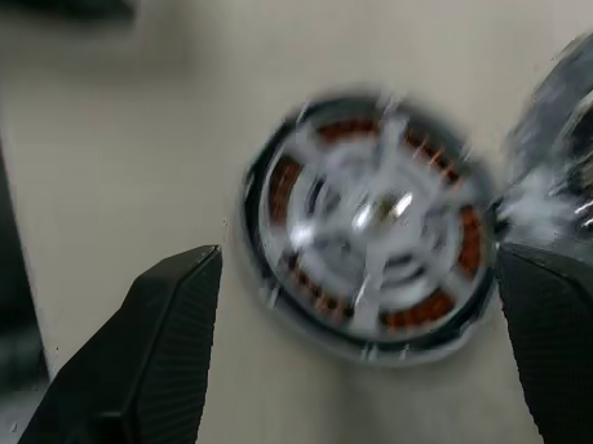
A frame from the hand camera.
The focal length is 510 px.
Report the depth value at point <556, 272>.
about 3.1 inches
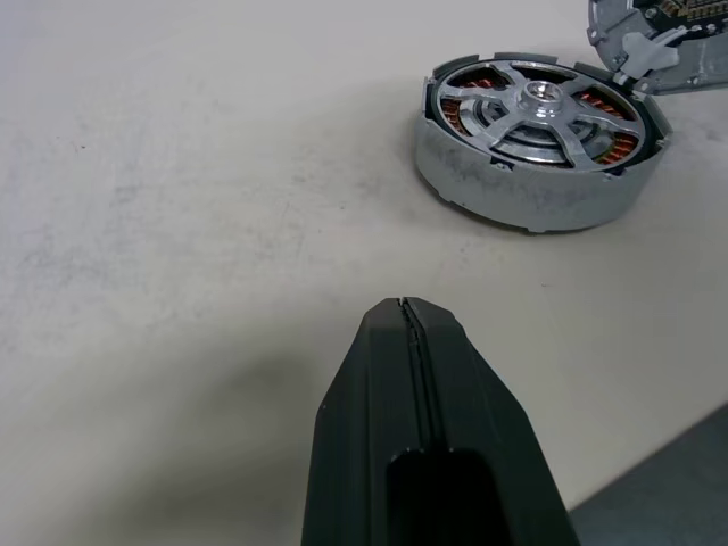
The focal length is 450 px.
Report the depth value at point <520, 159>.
about 6.3 inches
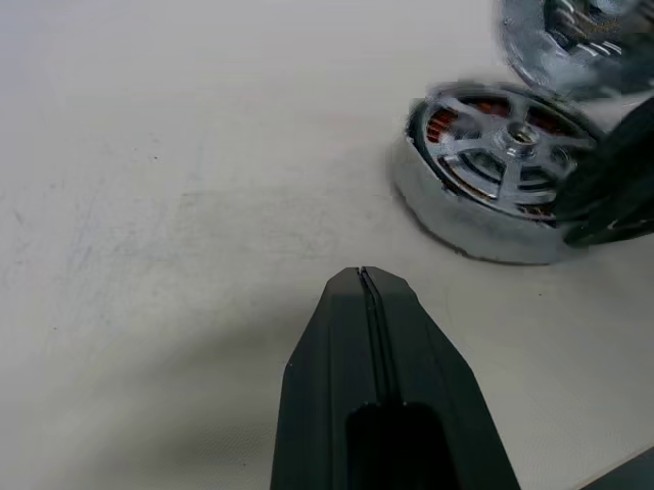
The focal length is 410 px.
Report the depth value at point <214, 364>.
about 5.2 inches
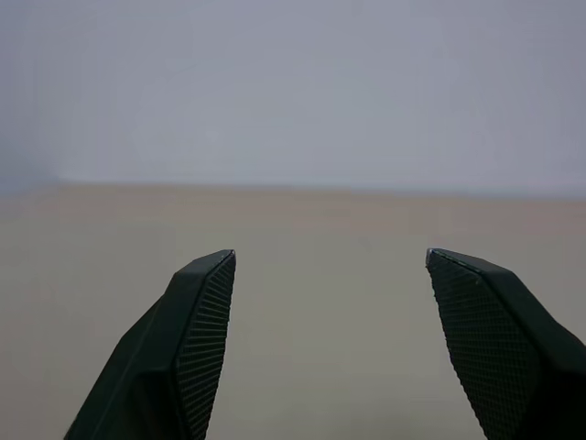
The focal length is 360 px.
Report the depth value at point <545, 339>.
about 2.4 inches
